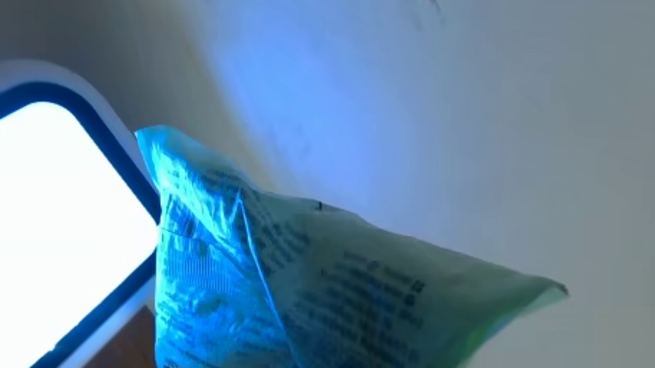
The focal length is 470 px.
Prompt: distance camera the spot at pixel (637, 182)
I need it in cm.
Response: 16.6

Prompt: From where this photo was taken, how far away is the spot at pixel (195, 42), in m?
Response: 0.189

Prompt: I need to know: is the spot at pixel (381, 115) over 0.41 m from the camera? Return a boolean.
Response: false

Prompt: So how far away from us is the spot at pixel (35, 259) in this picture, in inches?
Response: 5.9

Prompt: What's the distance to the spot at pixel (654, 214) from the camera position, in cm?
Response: 17.1

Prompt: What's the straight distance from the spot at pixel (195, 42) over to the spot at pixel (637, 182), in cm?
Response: 17.9

